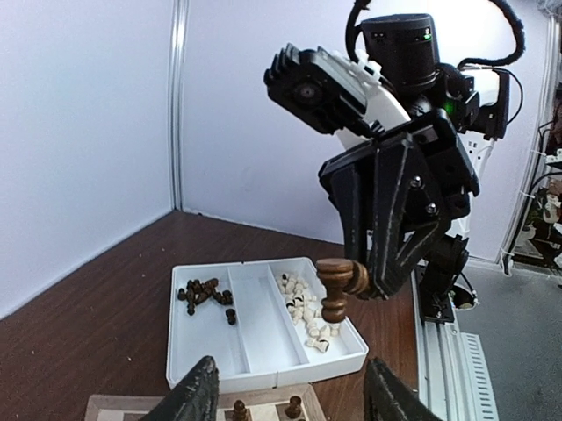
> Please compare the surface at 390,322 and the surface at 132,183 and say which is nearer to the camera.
the surface at 390,322
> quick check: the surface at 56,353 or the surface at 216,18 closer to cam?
the surface at 56,353
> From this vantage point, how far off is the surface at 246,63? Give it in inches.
28.6 inches
